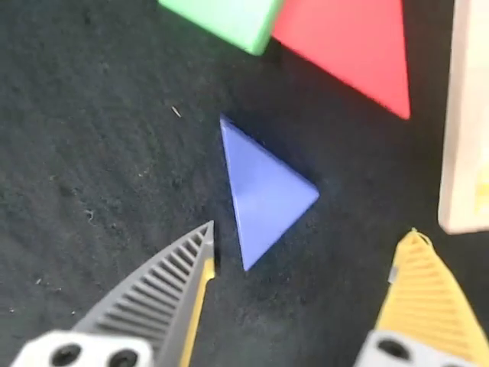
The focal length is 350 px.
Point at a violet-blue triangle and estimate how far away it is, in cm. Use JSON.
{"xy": [263, 192], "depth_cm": 13.4}
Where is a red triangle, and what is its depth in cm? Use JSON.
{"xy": [351, 42], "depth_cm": 11.4}
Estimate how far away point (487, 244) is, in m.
0.159
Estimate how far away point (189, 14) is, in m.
0.100
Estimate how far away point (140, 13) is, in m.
0.118
